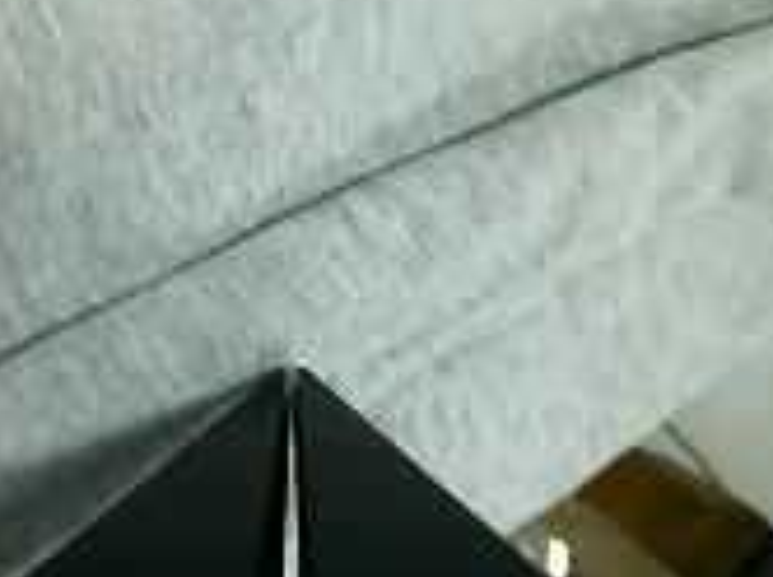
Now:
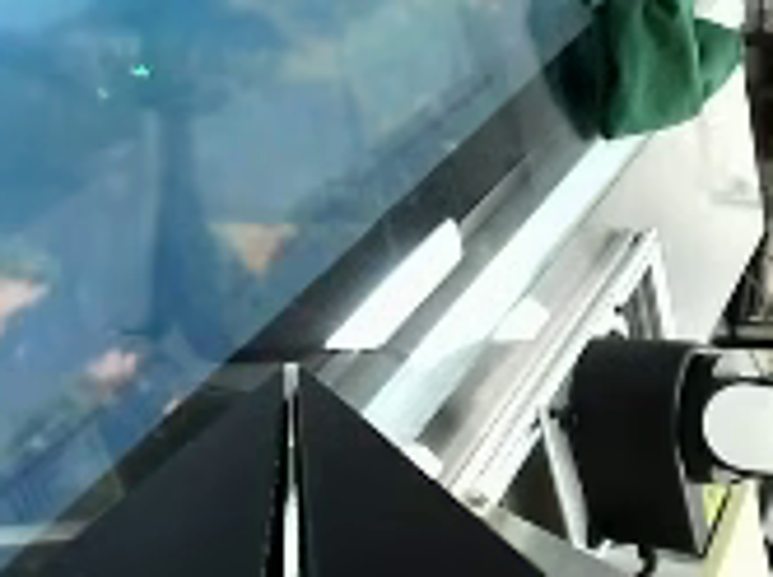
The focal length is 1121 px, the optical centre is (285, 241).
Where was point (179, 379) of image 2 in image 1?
out of view
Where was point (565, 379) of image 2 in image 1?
out of view
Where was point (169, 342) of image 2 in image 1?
out of view
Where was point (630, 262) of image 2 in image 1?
out of view
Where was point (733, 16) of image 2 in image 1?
out of view
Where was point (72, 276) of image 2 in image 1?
out of view
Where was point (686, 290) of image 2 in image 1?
out of view
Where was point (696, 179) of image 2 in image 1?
out of view
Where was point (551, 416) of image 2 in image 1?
out of view
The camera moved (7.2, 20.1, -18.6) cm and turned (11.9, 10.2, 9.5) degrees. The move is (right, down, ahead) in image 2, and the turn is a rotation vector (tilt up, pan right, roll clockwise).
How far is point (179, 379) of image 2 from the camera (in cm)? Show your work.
Same point in image 1: out of view, so can't triangulate
Estimated depth ~ 47.9 cm
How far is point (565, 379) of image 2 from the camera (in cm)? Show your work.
Same point in image 1: out of view, so can't triangulate
Estimated depth ~ 73.1 cm
